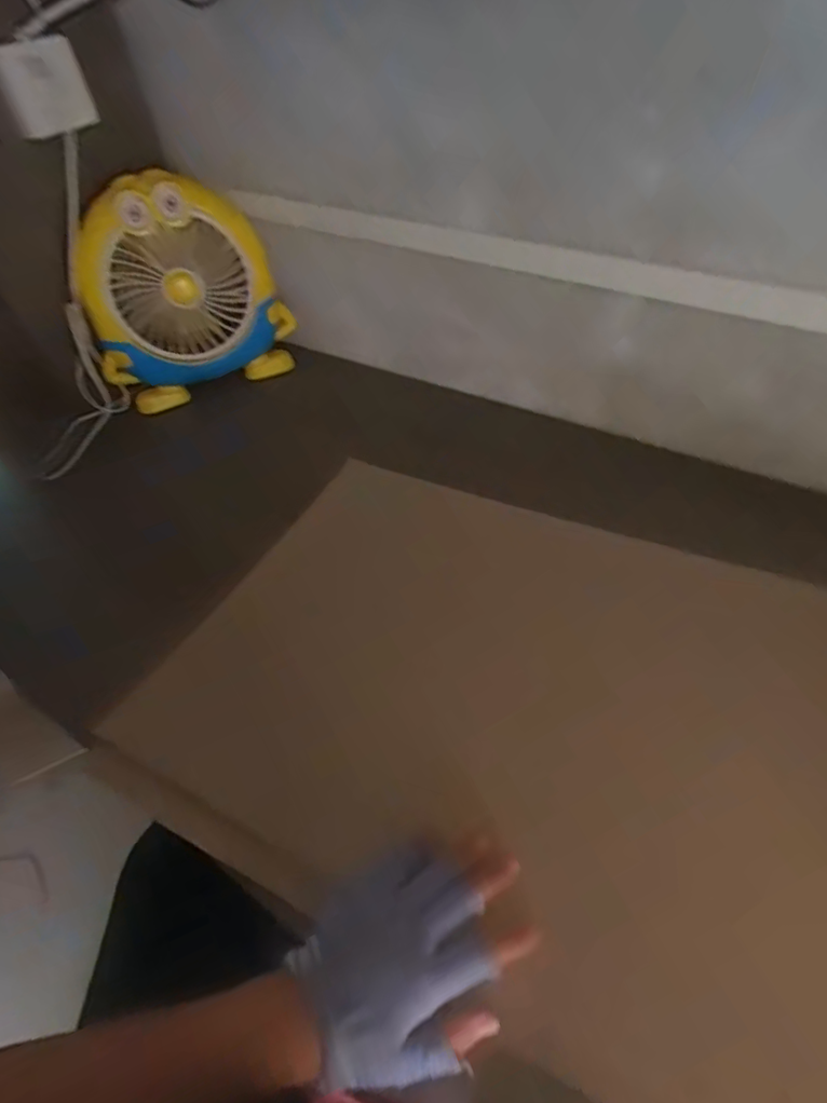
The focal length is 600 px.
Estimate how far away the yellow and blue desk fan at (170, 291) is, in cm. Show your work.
Edges: (115, 178), (190, 400)
Real size ≈ 32.6 cm
Size in the image = √((190 − 115)² + (400 − 178)²) = 234 px
Distance from the camera = focal length × real size ÷ size in the image = 600 × 32.6 ÷ 234 = 83.6 cm
